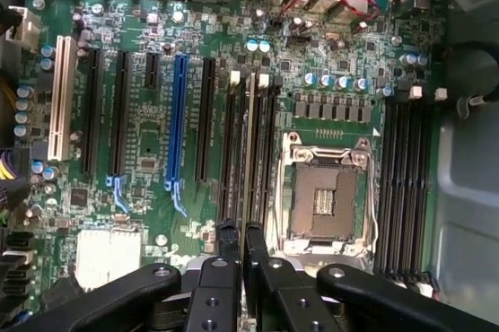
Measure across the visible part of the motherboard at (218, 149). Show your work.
Real size ~ 26.9 cm
Opposite edges: (14, 149), (383, 149)
Apparent size = 383 - 14 = 369 px
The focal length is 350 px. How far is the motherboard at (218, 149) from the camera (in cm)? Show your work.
Distance = focal length * real size / apparent size = 350 * 26.9 / 369 = 25.5 cm
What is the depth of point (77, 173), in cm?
25.6
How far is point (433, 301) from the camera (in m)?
0.09
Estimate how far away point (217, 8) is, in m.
0.26
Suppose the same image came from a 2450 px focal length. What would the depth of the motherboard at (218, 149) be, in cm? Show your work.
Distance = focal length * real size / apparent size = 2450 * 26.9 / 369 = 178.6 cm
